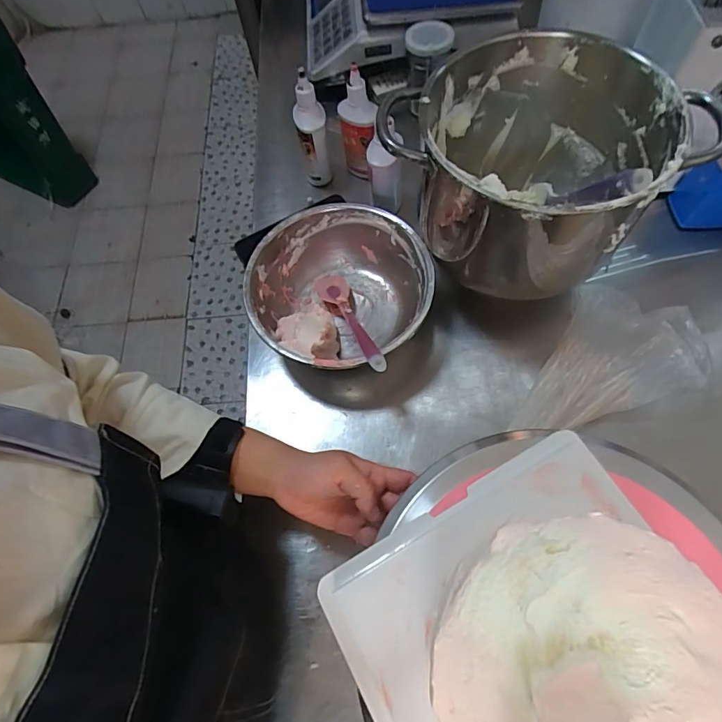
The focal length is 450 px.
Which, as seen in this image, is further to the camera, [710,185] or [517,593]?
[710,185]

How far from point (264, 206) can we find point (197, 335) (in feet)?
2.955

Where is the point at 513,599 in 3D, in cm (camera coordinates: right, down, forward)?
(8.1, 12.7, 24.1)

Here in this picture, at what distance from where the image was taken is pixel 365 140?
593 millimetres

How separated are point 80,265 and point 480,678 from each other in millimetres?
1812

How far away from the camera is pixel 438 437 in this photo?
1.652 ft

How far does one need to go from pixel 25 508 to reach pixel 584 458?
0.353 metres

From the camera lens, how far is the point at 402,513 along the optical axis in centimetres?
35.5

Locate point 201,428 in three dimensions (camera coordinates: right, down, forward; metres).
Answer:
(-0.138, 0.059, 0.397)

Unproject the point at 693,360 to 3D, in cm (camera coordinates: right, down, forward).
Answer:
(34.4, -0.1, 46.2)

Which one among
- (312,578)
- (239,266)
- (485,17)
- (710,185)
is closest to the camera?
(312,578)

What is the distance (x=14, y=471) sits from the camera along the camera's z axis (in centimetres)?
20.6

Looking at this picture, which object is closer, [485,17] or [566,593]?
[566,593]

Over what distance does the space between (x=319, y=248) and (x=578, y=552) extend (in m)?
0.445

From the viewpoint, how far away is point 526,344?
1.889 feet

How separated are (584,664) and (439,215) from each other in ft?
1.630

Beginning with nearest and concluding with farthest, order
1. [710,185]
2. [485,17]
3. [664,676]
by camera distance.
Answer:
1. [664,676]
2. [710,185]
3. [485,17]

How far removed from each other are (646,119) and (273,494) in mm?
500

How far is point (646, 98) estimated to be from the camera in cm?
42.0

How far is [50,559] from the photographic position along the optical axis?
0.206 m

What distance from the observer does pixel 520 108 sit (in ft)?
1.678

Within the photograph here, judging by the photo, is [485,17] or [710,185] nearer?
[710,185]

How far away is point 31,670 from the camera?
0.613ft
